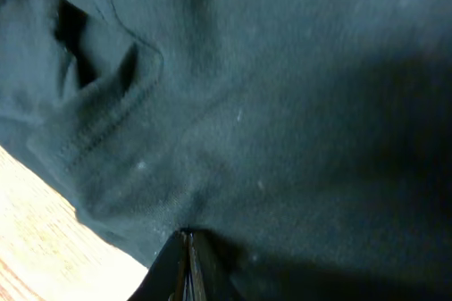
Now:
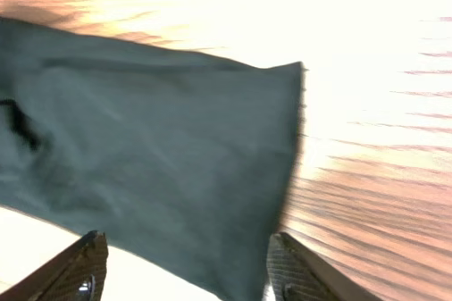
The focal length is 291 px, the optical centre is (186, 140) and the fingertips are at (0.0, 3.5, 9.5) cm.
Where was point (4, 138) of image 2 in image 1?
[43, 51]
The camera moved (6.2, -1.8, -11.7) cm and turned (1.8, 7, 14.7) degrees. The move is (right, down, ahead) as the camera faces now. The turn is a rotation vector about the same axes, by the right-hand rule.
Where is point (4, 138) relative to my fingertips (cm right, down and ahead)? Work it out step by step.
Same point in image 1: (43, 51)
Lens distortion: small
With the camera's turn undone = (43, 51) rotated by (-1.8, -7, -14.7) degrees = (-21, 101)
Disparity in y = 101 − 138 = -37 px
Pixels from centre = 101 − 140 = -39 px
Depth = (focal length × move down − pixels from centre × move ahead) ÷ disparity = (291 × (-1.8) − (-39) × (-11.7)) ÷ (-37) = (-523.8 − 456.3) ÷ (-37) = -980.1 ÷ (-37) = 26.5 cm
Right of the camera = (x − centre x) × depth ÷ focal length = (4 − 186) × 26.5 ÷ 291 = -16.6 cm
Down from the camera = (y − centre y) × depth ÷ focal length = (138 − 140) × 26.5 ÷ 291 = -0.2 cm
From the fingertips = (right, down, depth) − fingertips = (-16.6, -0.2, 26.5) − (0.0, 3.5, 9.5) = (-16.6, -3.7, 17.0) cm
Would the fingertips close on that exact spot? no
